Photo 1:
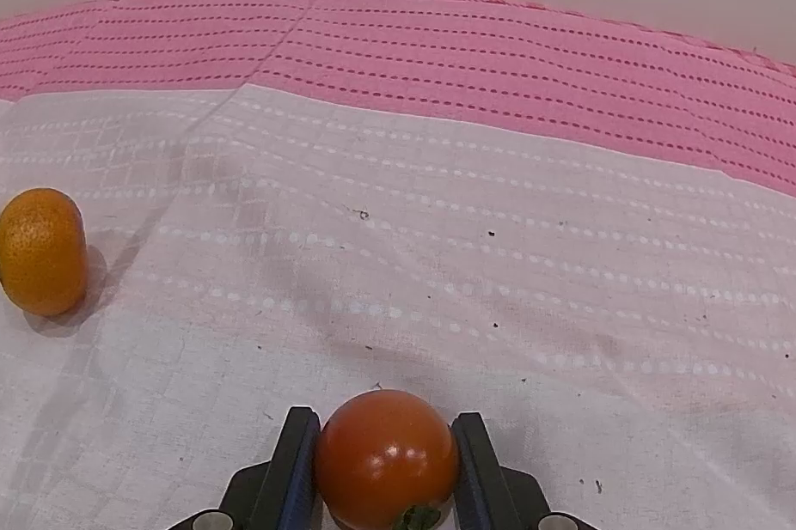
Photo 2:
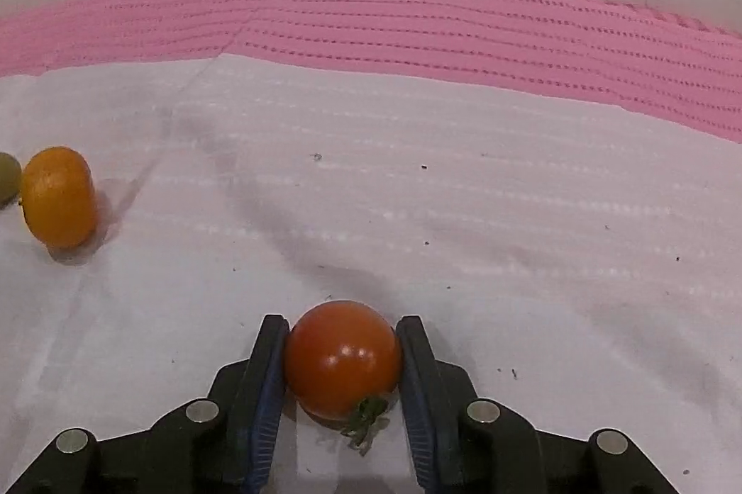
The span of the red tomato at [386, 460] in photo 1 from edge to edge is 1.2 inches.
